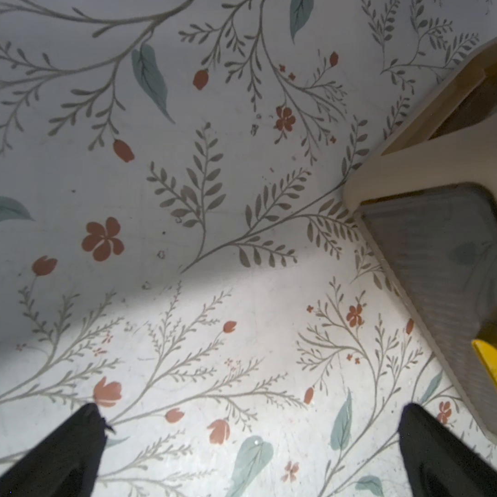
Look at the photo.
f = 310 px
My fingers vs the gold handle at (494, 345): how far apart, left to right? 11.2 cm to the right to line up with the gold handle at (494, 345).
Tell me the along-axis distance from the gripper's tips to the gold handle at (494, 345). I'd say 4.4 cm.
